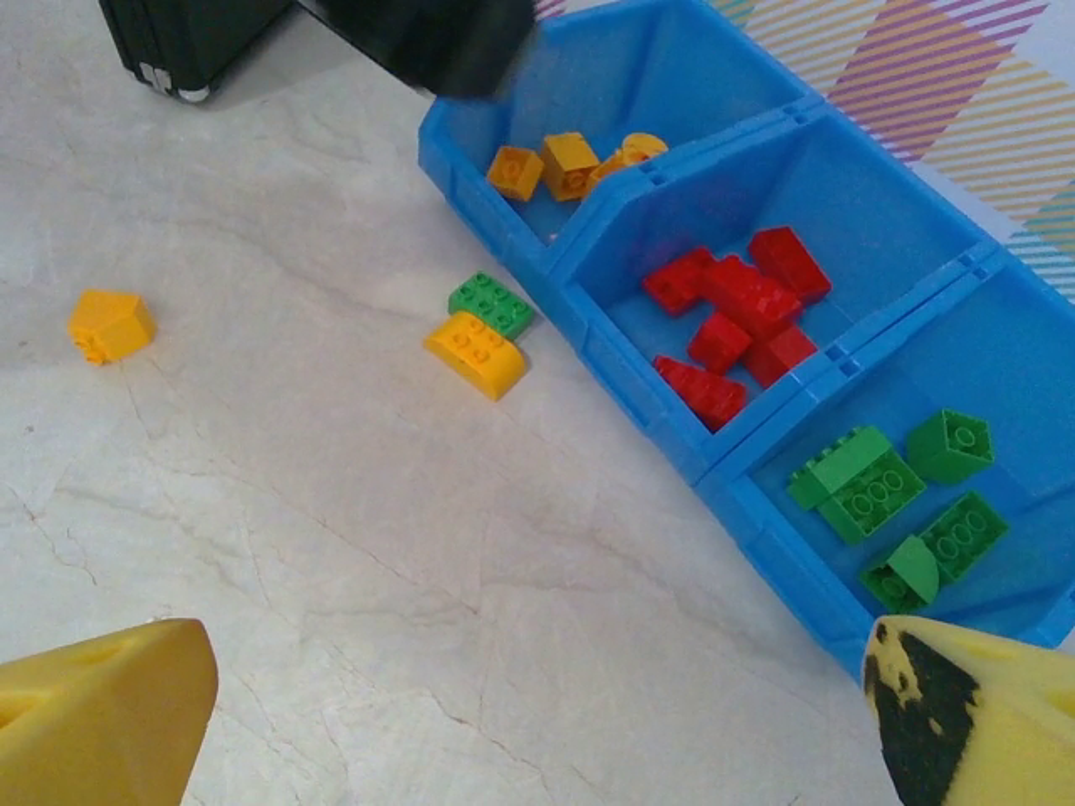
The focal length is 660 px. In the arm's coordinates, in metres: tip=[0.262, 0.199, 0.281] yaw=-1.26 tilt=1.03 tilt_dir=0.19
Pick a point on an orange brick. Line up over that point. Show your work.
Orange brick: pixel (104, 323)
Where the gripper would land: (426, 769)
Error right in the image ≈ -0.203 m
Error up in the image ≈ 0.219 m
Image right, in the arm's axes = (cos(yaw), sin(yaw)) = (cos(-1.26), sin(-1.26)) = (0.306, -0.952)
Image up, in the arm's axes = (-sin(yaw), cos(yaw)) = (0.952, 0.306)
Move = error right × image right + error up × image up = -0.203 × (0.306, -0.952) + 0.219 × (0.952, 0.306) = (0.146, 0.260) m
Goal = tip + move = (0.262, 0.199) + (0.146, 0.260) = (0.408, 0.459) m
Distance to move = √(0.146² + 0.260²) = 0.298 m
Lined up before the move (within 0.02 m)? 0.298 ≥ 0.02, so no
